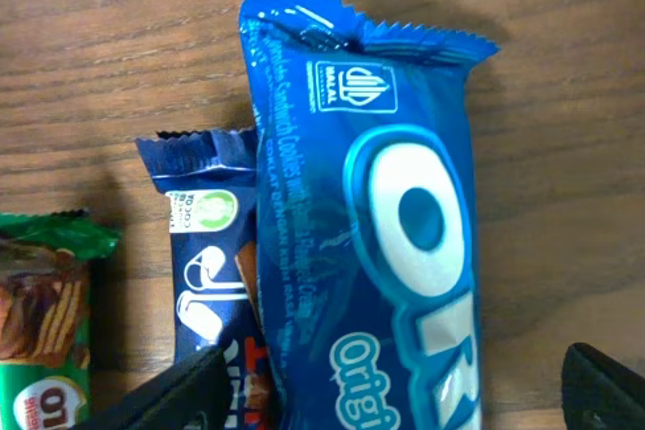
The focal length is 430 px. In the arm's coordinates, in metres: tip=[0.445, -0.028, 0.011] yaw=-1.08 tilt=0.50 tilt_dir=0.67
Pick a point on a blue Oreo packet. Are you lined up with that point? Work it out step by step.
Blue Oreo packet: pixel (368, 237)
Going straight down, the gripper lands at: (387, 380)
Offset right in the picture ≈ -0.001 m
Offset up in the picture ≈ 0.031 m
Picture right, in the arm's axes = (cos(yaw), sin(yaw)) = (cos(-1.08), sin(-1.08)) = (0.471, -0.882)
Picture up, in the arm's axes = (-sin(yaw), cos(yaw)) = (0.882, 0.471)
Move = offset right × picture right + offset up × picture up = -0.001 × (0.471, -0.882) + 0.031 × (0.882, 0.471) = (0.027, 0.015) m
New position = tip + move = (0.445, -0.028) + (0.027, 0.015) = (0.472, -0.013) m
Distance to move = √(0.027² + 0.015²) = 0.031 m
Lined up (within 0.02 m)? 0.031 ≥ 0.02, so no
